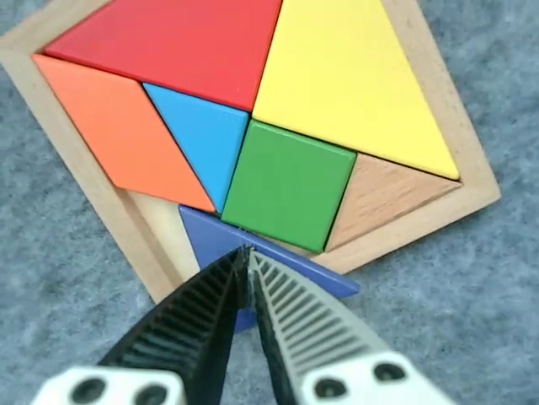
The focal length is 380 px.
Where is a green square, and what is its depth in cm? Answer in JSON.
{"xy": [286, 186], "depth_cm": 12.3}
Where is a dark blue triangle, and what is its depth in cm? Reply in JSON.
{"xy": [316, 272], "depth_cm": 12.7}
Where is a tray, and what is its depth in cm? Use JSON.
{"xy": [120, 212], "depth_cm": 13.0}
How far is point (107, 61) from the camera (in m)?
0.119
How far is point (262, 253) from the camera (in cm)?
12.9
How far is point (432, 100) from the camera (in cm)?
11.6
